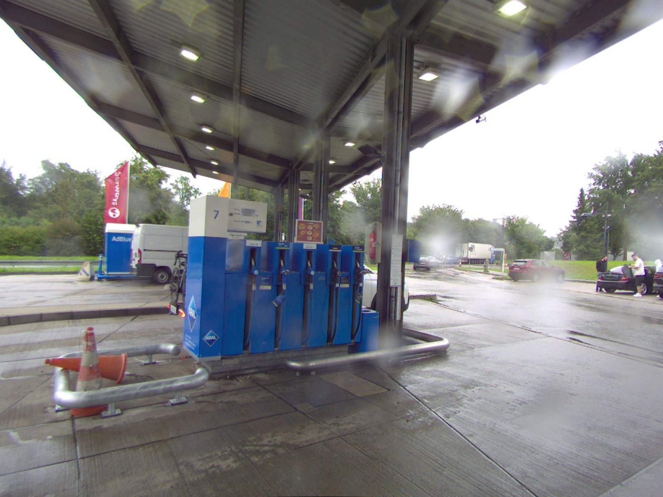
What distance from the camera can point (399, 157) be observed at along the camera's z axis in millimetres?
6515

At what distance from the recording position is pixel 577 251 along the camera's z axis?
46548 millimetres

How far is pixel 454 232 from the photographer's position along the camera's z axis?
77.0 m

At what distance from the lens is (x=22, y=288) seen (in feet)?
42.6

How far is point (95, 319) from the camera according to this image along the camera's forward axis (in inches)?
313

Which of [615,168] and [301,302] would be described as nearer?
[301,302]

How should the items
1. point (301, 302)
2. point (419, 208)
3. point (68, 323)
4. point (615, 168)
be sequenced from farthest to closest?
point (419, 208) > point (615, 168) > point (68, 323) > point (301, 302)

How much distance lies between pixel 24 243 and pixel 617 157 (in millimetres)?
64534

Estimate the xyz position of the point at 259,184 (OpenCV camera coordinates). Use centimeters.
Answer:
(-472, -404, 2646)

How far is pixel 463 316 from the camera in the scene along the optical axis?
368 inches

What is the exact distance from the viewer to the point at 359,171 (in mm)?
19856

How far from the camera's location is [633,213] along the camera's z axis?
4453 centimetres

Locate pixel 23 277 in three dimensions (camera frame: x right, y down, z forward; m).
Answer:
(-13.11, 1.19, 17.08)

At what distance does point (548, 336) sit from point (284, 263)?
17.2ft

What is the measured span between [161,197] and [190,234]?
41.9m

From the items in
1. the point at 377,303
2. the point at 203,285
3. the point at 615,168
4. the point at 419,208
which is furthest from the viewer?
the point at 419,208

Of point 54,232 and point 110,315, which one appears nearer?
point 110,315

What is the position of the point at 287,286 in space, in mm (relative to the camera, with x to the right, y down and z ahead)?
(-563, 471, 5188)

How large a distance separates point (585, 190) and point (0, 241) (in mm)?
63539

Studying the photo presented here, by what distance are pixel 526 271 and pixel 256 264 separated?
2897cm

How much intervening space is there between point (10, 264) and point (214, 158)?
42.1ft

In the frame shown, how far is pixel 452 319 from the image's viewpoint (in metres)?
8.97

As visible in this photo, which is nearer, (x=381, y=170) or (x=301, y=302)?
(x=301, y=302)
